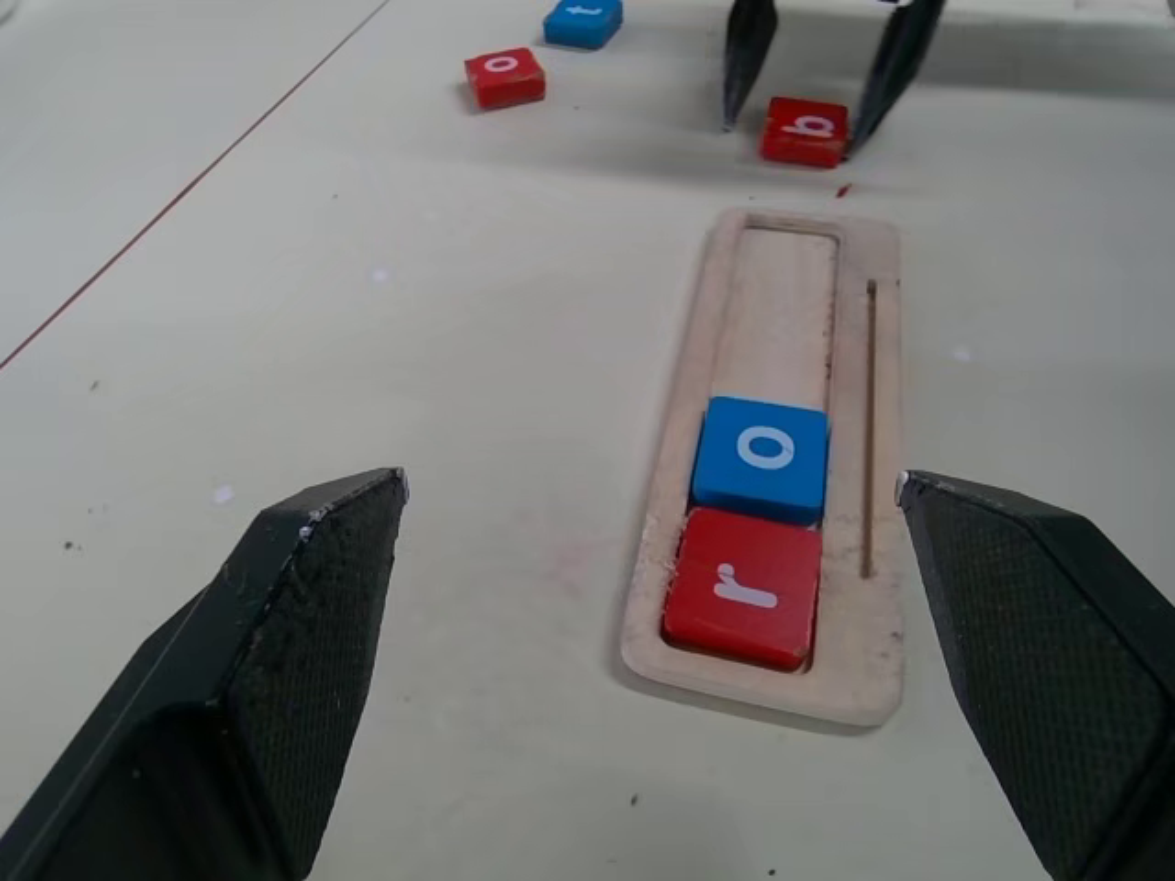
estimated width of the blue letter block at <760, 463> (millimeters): 31
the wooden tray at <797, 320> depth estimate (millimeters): 220
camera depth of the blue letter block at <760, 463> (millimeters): 179
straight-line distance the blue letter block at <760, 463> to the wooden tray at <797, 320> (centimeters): 6
